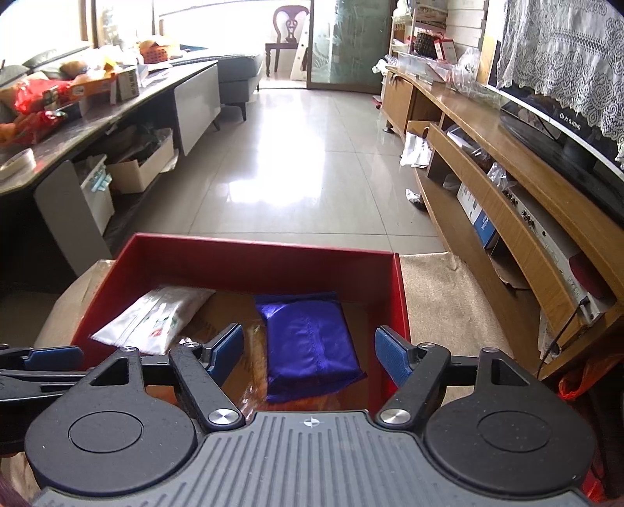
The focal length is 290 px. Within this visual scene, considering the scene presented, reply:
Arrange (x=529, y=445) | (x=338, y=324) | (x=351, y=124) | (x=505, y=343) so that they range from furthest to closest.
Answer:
(x=351, y=124) > (x=505, y=343) > (x=338, y=324) > (x=529, y=445)

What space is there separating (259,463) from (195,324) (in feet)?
0.852

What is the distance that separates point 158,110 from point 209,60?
69.5 cm

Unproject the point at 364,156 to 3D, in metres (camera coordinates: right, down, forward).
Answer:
(0.237, -0.470, 1.209)

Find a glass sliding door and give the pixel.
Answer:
(343, 42)

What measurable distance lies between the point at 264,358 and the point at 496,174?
0.538 m

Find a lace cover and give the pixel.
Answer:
[565, 51]

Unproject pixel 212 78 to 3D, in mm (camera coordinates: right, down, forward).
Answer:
(-459, -857, 1096)

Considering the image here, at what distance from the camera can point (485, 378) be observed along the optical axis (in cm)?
6.6

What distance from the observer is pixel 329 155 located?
1.191 meters

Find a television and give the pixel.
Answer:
[565, 132]

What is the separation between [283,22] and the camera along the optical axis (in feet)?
8.172

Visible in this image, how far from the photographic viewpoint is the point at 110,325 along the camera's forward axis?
20.4cm

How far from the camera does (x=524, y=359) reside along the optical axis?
16.14 inches

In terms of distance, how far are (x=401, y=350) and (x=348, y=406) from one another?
0.158 m

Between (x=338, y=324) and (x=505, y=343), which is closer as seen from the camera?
(x=338, y=324)

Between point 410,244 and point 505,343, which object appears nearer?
point 505,343

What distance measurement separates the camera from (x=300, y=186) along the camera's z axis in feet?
3.250

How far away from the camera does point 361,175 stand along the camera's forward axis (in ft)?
3.521

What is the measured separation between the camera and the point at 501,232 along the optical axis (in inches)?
17.43
